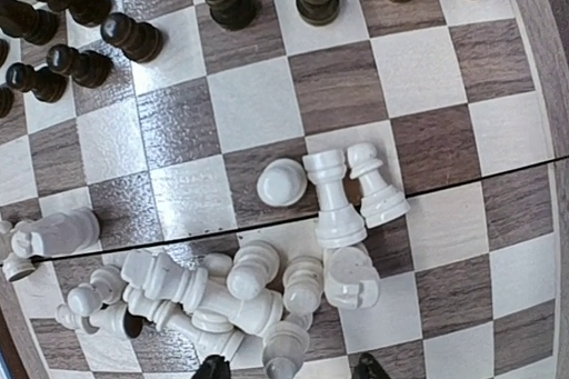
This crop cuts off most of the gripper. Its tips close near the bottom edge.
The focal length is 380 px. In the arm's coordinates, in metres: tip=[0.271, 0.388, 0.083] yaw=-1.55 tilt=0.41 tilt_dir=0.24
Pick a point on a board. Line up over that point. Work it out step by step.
Board: pixel (257, 106)
Where the gripper would land: (291, 364)
Gap right in the picture ~ -0.014 m
Gap up in the picture ~ 0.076 m
Picture right, in the arm's axes = (cos(yaw), sin(yaw)) = (cos(-1.55), sin(-1.55)) = (0.021, -1.000)
Picture up, in the arm's axes = (-sin(yaw), cos(yaw)) = (1.000, 0.021)
Move = gap right * picture right + gap up * picture up = -0.014 * (0.021, -1.000) + 0.076 * (1.000, 0.021) = (0.076, 0.016) m
Target = tip + move = (0.271, 0.388) + (0.076, 0.016) = (0.347, 0.404) m
Length of the move = sqrt(0.076**2 + 0.016**2) = 0.078 m
Lined up before the move (within 0.02 m)? 0.078 >= 0.02, so no
